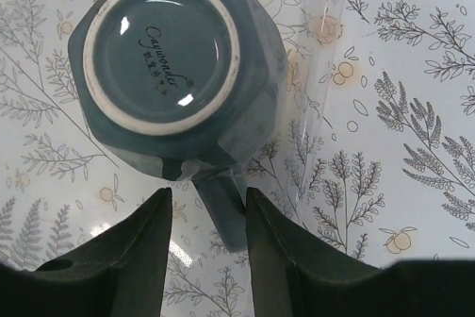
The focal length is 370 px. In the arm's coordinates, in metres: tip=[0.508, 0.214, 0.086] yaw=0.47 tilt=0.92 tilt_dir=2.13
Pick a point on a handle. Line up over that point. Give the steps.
Handle: at (222, 190)
Going straight down, the gripper lands at: (208, 195)
Error right in the image ~ 0.007 m
Error up in the image ~ 0.003 m
Image right, in the arm's axes = (cos(yaw), sin(yaw)) = (cos(0.47), sin(0.47)) = (0.892, 0.453)
Image up, in the arm's axes = (-sin(yaw), cos(yaw)) = (-0.453, 0.892)
Move = error right * image right + error up * image up = 0.007 * (0.892, 0.453) + 0.003 * (-0.453, 0.892) = (0.005, 0.006) m
New position = tip + move = (0.508, 0.214) + (0.005, 0.006) = (0.513, 0.220) m
Distance to move = sqrt(0.005**2 + 0.006**2) = 0.008 m
Lined up before the move (within 0.02 m)? 0.008 < 0.02, so yes
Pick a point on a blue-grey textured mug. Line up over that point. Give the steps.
Blue-grey textured mug: at (178, 56)
Going straight down, the gripper lands at: (208, 195)
Error right in the image ~ -0.002 m
Error up in the image ~ 0.044 m
Image right, in the arm's axes = (cos(yaw), sin(yaw)) = (cos(0.47), sin(0.47)) = (0.892, 0.453)
Image up, in the arm's axes = (-sin(yaw), cos(yaw)) = (-0.453, 0.892)
Move = error right * image right + error up * image up = -0.002 * (0.892, 0.453) + 0.044 * (-0.453, 0.892) = (-0.022, 0.038) m
New position = tip + move = (0.508, 0.214) + (-0.022, 0.038) = (0.486, 0.252) m
Distance to move = sqrt((-0.022)**2 + 0.038**2) = 0.044 m
Lined up before the move (within 0.02 m)? 0.044 >= 0.02, so no
